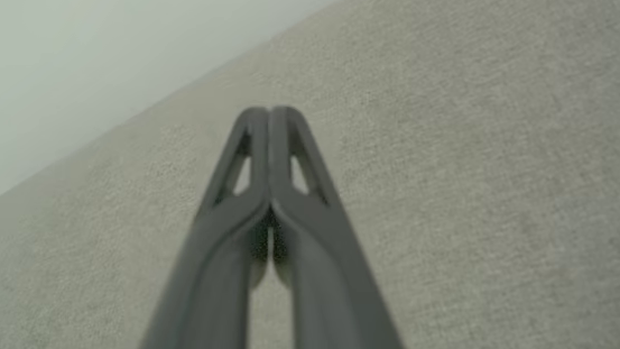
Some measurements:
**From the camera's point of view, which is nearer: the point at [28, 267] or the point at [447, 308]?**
Going with the point at [447, 308].

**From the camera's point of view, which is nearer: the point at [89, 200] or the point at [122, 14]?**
Going with the point at [89, 200].

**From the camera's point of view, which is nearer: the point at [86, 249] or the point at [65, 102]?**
Going with the point at [86, 249].

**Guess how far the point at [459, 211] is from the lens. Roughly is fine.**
246 mm from the camera.

